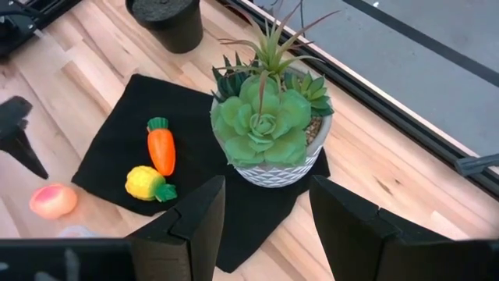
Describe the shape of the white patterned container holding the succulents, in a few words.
Round and bowl-like

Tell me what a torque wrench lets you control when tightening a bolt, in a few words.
How tightly it is turned

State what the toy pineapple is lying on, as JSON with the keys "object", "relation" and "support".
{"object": "toy pineapple", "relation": "on", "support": "black cloth"}

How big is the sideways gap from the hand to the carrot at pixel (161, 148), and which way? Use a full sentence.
The side-to-side move that centers the gripper on the carrot at pixel (161, 148) is 14.1 cm left.

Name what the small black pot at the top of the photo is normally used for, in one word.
Planting

